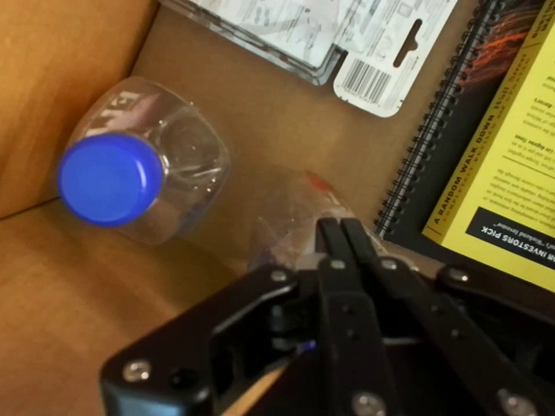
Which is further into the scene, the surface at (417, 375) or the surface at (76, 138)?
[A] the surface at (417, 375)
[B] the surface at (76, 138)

[B]

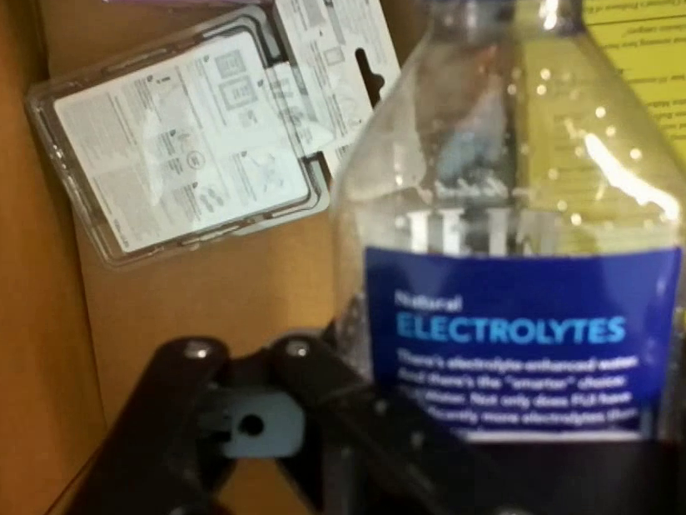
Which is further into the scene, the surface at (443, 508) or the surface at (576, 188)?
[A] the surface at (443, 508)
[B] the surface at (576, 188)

[B]

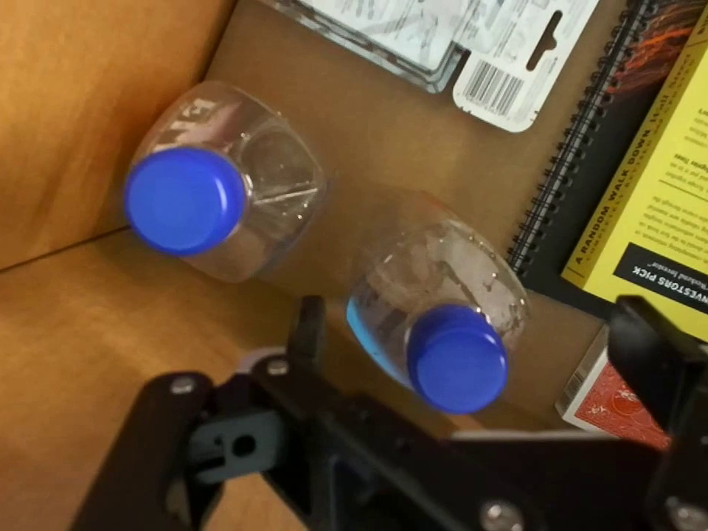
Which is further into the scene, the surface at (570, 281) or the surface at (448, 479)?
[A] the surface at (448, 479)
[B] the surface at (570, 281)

[B]

